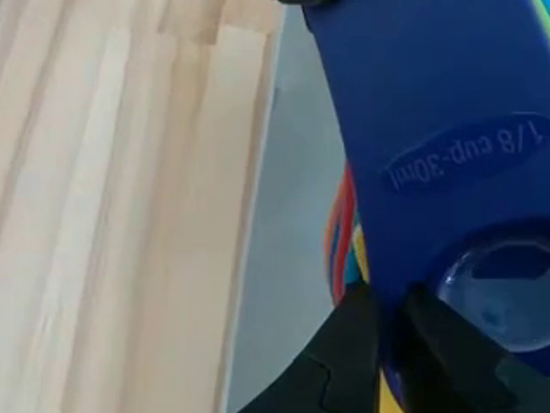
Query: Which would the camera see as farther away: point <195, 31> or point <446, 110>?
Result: point <195, 31>
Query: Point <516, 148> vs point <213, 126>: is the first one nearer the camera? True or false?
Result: true
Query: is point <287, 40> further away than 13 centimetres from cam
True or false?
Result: true
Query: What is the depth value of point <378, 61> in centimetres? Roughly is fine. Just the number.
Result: 10
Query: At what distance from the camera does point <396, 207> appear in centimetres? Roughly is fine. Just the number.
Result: 10
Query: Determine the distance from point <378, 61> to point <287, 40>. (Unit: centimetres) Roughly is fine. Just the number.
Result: 20
